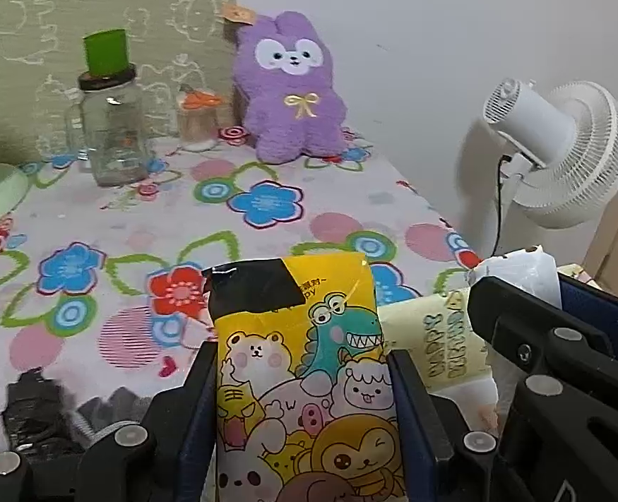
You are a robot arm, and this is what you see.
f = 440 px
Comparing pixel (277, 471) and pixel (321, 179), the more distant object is pixel (321, 179).
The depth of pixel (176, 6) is 515 millimetres.
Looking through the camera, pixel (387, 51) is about 657 millimetres away.
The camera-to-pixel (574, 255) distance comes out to 1183 millimetres.
